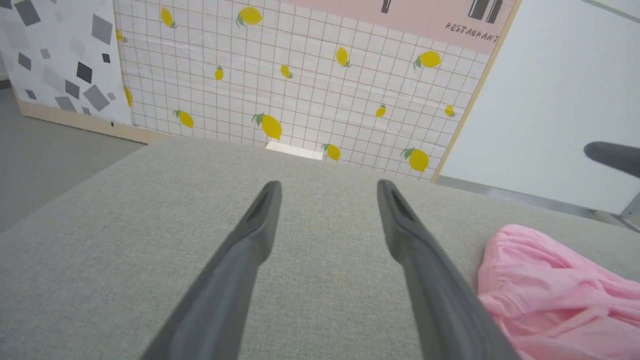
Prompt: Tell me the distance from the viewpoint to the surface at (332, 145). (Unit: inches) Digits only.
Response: 38.8

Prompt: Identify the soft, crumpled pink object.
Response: It is a bunched-up piece of pink fabric.

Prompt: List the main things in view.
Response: Gripper fingers, pink cloth, grey fabric-like surface, lemon-print panel, white panel, patterned panel with grey squares

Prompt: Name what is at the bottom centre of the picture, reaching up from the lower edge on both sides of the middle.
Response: Two grey gripper fingers

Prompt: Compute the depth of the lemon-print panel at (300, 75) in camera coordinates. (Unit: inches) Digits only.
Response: 34.2

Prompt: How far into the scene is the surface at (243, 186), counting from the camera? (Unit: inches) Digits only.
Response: 13.4

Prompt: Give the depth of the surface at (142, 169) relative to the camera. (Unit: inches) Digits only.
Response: 13.6

